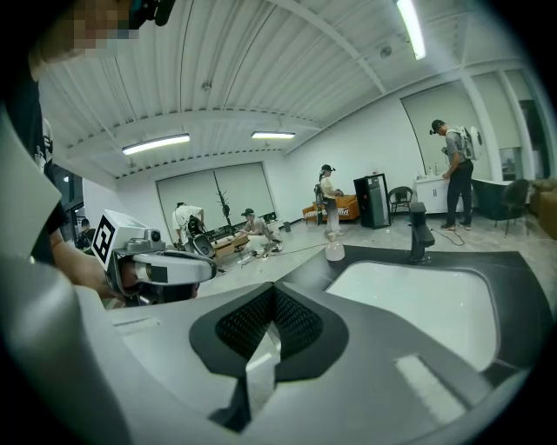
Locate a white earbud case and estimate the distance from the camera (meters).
white earbud case not visible
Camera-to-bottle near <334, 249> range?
about 0.49 m
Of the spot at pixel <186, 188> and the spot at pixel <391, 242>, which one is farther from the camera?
the spot at pixel <186, 188>
